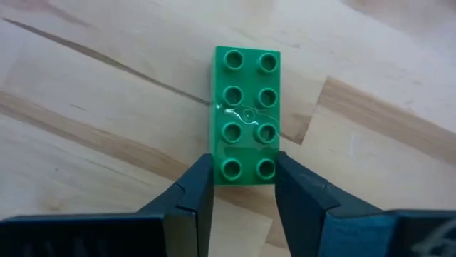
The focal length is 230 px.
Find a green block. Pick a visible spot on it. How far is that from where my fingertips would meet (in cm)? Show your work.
Where the fingertips would meet: at (249, 166), depth ~ 10.9 cm
Green block: at (246, 68), depth ~ 10.6 cm
Ahead = object depth - fingertip depth = 10.6 - 10.9 = -0.3 cm
Right of the fingertips ~ -0.2 cm
Down from the fingertips ~ -4.5 cm
Distance = sqrt(ahead**2 + right**2 + down**2) = sqrt((-0.3)**2 + (-0.2)**2 + (-4.5)**2) = 4.5 cm
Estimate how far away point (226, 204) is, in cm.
12.4
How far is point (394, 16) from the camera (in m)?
0.14
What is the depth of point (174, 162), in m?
0.12
